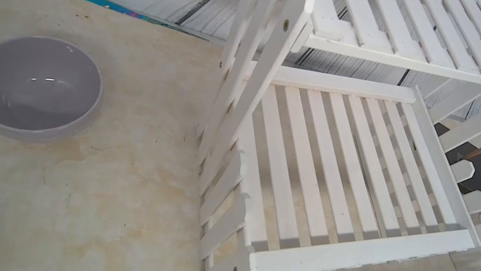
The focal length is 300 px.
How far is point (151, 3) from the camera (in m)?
0.469
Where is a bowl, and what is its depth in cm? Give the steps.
Pixel: (35, 87)
Edges: (34, 36), (34, 141)
Apparent span = 141 - 36 = 105 px
Real span ≈ 11.5 cm
Depth = focal length * real span / apparent span = 300 * 11.5 / 105 = 32.9 cm
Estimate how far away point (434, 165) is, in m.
0.377
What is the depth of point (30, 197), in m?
0.310
